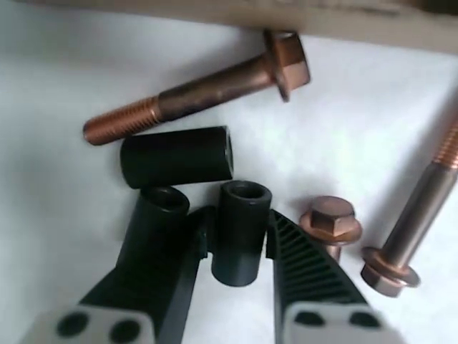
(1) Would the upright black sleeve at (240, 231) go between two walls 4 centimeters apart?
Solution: yes
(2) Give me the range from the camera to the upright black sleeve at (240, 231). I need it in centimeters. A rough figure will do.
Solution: about 12 centimeters
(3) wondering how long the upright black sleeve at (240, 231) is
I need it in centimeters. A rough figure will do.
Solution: about 4 centimeters
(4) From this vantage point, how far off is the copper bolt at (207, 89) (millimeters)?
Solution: about 112 millimeters
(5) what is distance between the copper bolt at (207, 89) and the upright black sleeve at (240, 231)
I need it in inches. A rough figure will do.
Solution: about 2 inches
